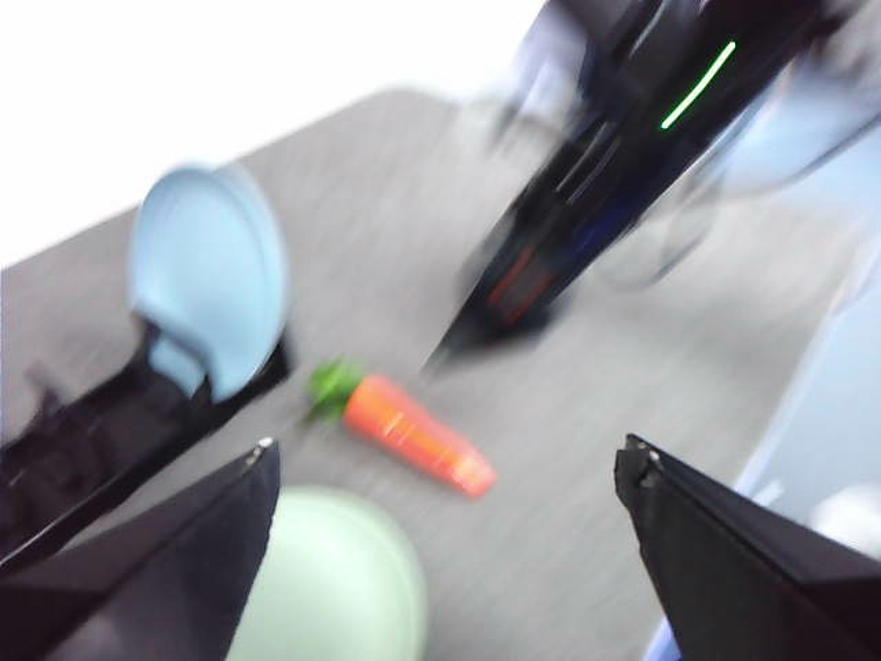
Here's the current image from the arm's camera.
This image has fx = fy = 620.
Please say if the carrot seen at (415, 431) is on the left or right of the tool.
left
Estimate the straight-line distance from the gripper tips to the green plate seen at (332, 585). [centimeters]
36.0
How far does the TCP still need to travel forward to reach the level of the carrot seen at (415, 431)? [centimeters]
34.7
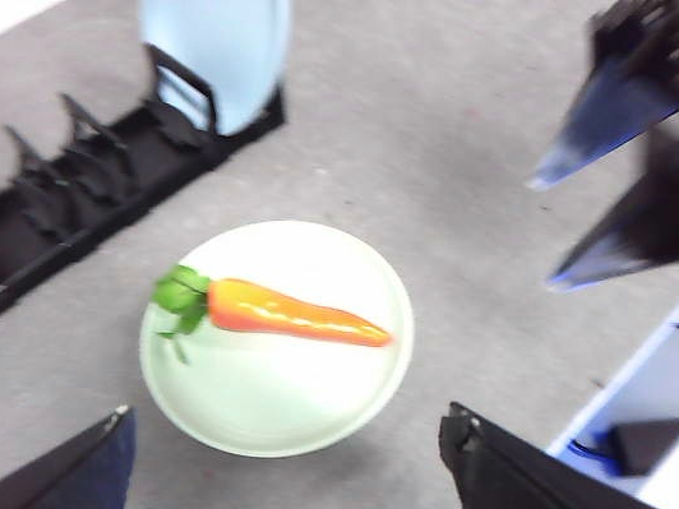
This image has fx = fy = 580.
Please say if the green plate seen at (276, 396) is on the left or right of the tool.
left
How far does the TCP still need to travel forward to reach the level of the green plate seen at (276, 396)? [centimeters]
26.4
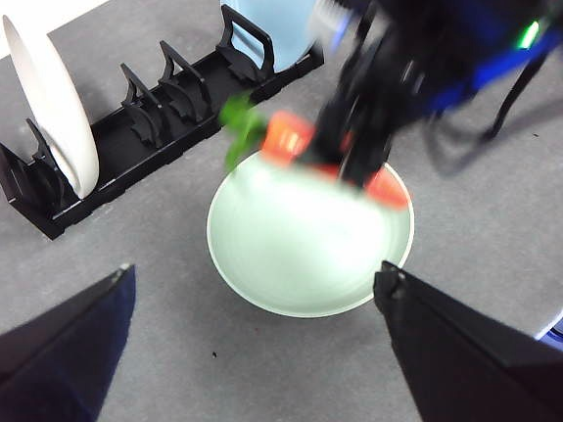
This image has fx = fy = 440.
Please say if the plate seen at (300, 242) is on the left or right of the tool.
right
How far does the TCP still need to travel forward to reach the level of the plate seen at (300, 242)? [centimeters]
28.5
